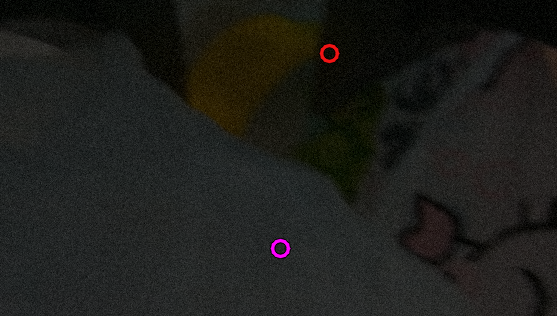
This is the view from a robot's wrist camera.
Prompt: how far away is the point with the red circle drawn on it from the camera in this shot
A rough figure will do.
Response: Around 12 cm

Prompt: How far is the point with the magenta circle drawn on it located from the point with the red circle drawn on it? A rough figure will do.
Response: Around 7 cm

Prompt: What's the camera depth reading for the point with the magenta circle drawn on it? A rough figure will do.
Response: Around 14 cm

